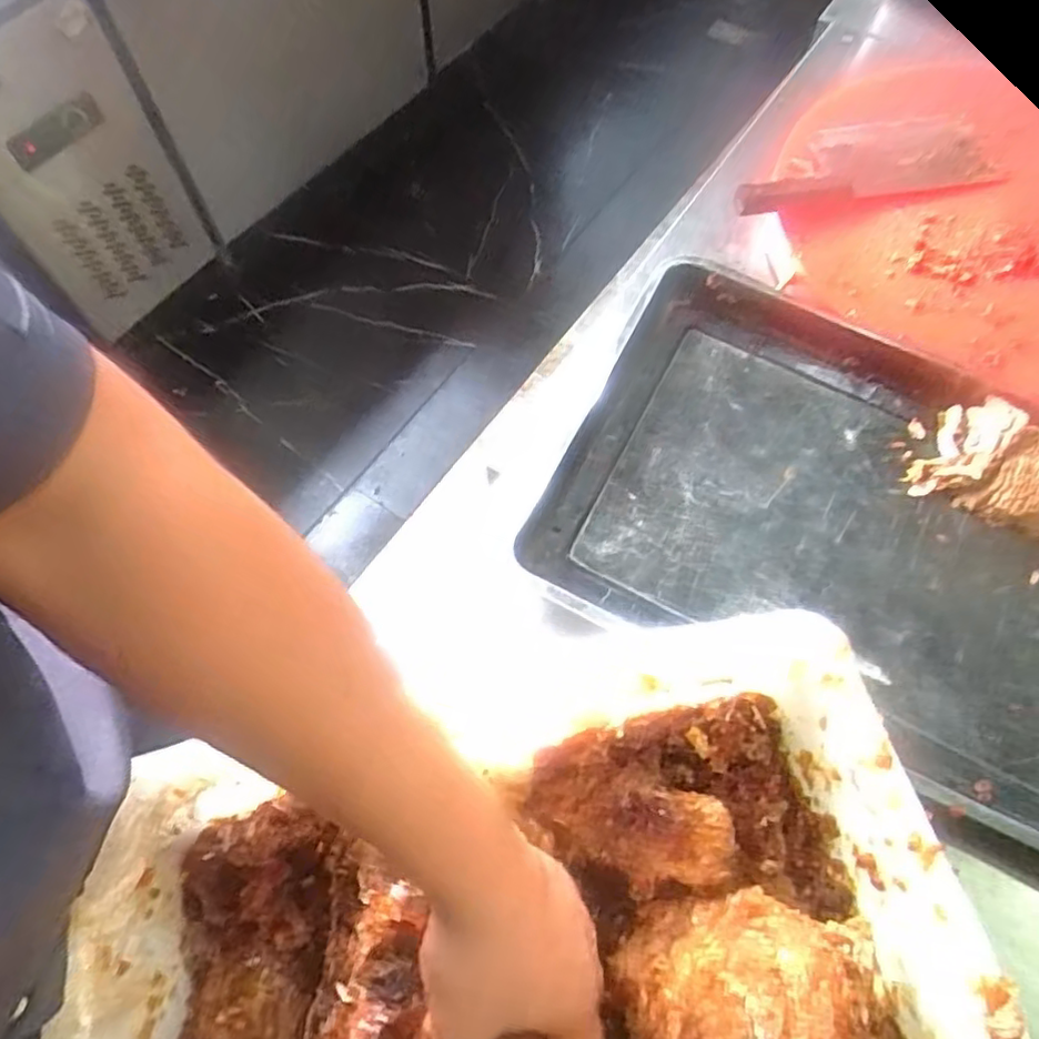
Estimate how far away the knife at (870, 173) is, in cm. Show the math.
Edge pixels: (735, 203), (1005, 173)
Physical size across the line of sight ≈ 27.4 cm
Size in the image = √((1005 - 735)² + (203 - 173)²) = 272 px
Focal length ≈ 720 px
Depth = focal length · physical size / size in the image = 720 · 27.4 / 272 = 72.5 cm
